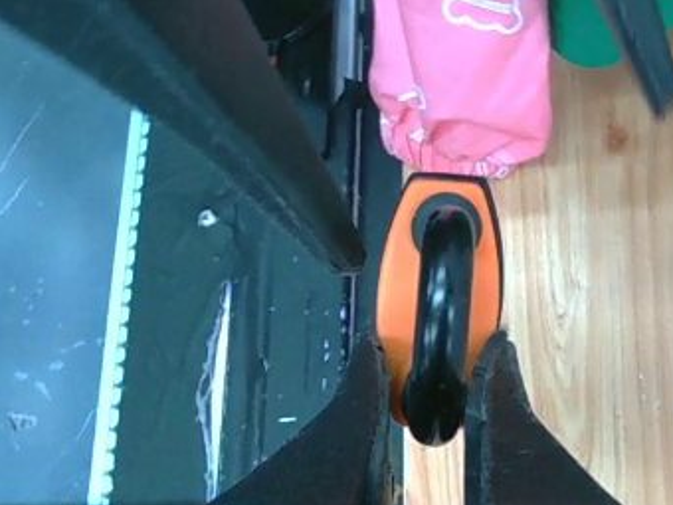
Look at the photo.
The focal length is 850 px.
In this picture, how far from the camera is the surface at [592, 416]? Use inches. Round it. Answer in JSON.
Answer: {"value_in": 16}
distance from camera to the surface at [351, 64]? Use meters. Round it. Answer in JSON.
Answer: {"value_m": 0.49}
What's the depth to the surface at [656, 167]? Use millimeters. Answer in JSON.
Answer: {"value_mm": 425}
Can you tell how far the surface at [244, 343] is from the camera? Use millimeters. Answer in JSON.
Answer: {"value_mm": 454}
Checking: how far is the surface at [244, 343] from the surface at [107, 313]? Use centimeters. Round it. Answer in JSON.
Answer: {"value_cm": 8}
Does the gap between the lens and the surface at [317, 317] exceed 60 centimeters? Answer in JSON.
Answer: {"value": false}
